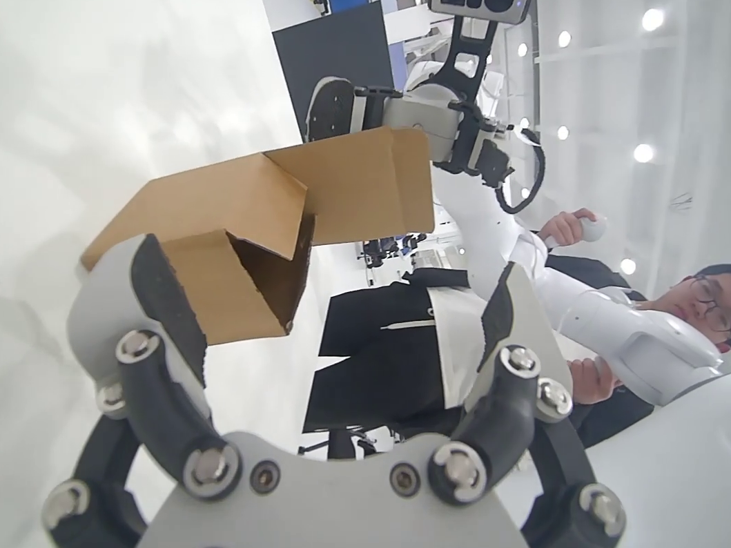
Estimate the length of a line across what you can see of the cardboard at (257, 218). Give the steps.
Physical span ≈ 10.7 cm
Opposite edges: (245, 156), (281, 335)
Span in pixels = √((281 − 245)² + (335 − 156)²) = 183 px
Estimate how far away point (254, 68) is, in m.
0.45
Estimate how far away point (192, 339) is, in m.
0.09
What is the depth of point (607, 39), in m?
4.51
